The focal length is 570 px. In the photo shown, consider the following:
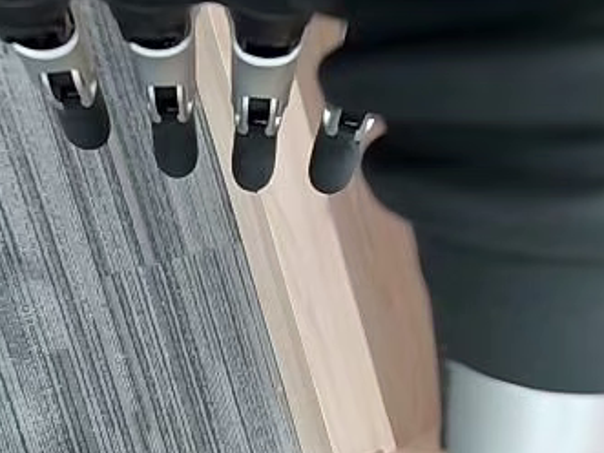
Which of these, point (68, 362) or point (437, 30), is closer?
point (437, 30)

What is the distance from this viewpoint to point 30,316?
0.569 metres

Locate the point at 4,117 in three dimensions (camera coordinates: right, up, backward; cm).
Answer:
(-32.0, 11.8, -60.5)

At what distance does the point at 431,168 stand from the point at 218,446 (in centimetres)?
67.9

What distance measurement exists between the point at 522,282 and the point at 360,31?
3.2 cm

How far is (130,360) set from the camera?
2.065 feet

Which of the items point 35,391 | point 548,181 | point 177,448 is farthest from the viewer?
point 177,448

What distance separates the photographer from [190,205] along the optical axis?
731 mm

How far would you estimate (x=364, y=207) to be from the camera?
822mm

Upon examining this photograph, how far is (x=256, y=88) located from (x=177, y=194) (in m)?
0.586

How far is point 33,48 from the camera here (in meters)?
0.126

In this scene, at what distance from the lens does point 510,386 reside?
72 mm

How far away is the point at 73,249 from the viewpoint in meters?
0.619

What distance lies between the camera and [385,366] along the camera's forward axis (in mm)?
787

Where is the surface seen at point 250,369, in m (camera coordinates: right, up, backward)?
(-0.066, -0.188, -0.731)

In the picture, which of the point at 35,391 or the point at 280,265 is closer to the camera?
the point at 35,391

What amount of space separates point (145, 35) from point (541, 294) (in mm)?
105

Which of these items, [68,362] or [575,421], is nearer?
[575,421]

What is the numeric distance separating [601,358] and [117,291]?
24.70 inches

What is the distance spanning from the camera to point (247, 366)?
72.8 centimetres

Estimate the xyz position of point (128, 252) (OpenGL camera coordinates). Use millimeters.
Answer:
(-205, -29, -660)

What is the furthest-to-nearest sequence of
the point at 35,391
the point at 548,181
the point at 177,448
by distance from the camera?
1. the point at 177,448
2. the point at 35,391
3. the point at 548,181

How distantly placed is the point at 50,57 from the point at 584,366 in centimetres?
12.2
